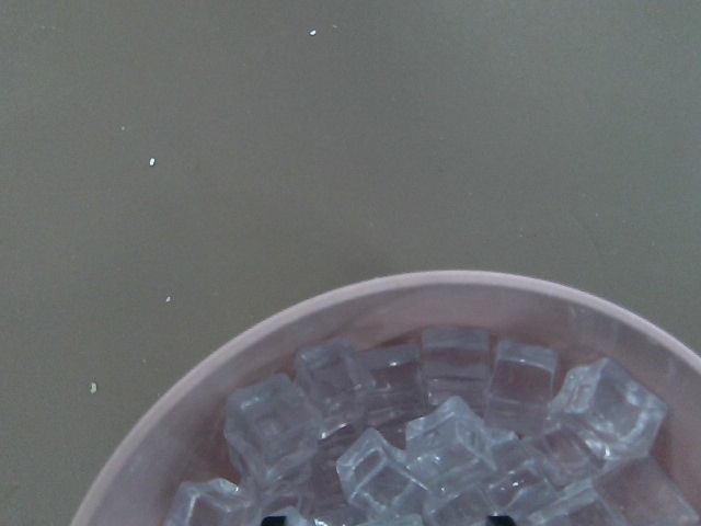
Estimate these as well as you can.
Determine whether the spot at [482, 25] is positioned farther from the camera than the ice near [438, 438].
Yes
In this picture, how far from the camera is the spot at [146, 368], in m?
0.212 m
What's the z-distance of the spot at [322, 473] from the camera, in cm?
17.5 cm
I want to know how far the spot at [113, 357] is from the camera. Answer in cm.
21.1 cm
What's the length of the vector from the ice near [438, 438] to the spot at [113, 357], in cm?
13.5 cm
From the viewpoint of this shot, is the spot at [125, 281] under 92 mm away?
No
